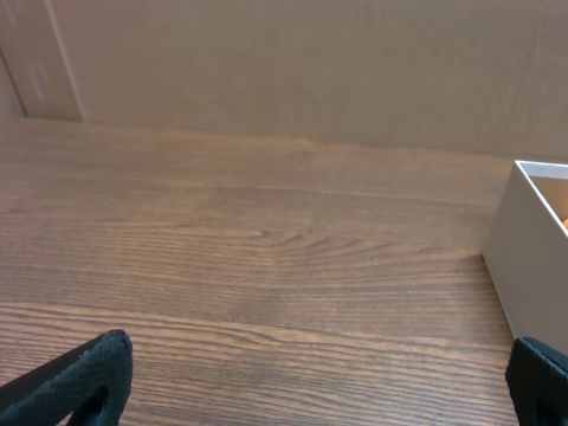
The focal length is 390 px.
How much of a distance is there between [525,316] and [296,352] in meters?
0.17

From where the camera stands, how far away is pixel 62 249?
0.38 metres

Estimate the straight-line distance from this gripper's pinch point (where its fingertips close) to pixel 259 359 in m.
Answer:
0.19

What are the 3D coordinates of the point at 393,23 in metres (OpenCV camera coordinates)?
(0.143, -0.248, 0.488)

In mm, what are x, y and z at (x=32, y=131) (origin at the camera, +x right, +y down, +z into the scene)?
(-377, -123, 619)

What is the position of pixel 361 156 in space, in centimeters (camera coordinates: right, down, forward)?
(11.4, -8.2, 55.3)

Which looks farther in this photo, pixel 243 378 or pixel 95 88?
pixel 95 88

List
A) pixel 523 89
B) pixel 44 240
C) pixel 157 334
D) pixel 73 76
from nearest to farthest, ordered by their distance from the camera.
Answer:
pixel 157 334 < pixel 44 240 < pixel 523 89 < pixel 73 76

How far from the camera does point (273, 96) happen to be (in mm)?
569

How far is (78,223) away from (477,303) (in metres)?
0.39

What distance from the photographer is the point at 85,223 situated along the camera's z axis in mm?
415

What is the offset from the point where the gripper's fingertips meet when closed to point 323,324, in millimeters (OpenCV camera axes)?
(22, 53, 203)

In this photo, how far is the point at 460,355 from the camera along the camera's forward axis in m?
0.27

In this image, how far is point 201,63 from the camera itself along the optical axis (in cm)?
56.1

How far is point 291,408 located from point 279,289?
4.19 inches

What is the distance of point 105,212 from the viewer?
1.416 ft

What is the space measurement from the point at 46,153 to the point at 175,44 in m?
0.23

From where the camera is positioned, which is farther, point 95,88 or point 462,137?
point 95,88

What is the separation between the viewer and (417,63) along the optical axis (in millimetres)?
510

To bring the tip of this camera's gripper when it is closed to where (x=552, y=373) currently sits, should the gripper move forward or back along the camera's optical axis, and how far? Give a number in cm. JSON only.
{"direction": "back", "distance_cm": 2.2}

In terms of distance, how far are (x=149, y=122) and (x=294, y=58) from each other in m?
0.25

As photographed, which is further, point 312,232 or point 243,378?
point 312,232

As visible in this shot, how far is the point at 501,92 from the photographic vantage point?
512mm

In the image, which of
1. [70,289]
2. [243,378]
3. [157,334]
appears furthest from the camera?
[70,289]

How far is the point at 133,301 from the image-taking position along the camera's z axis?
323mm

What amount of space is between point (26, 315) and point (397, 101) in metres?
0.49

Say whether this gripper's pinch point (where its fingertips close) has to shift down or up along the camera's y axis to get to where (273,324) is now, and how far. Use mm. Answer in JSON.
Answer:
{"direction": "down", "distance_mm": 52}
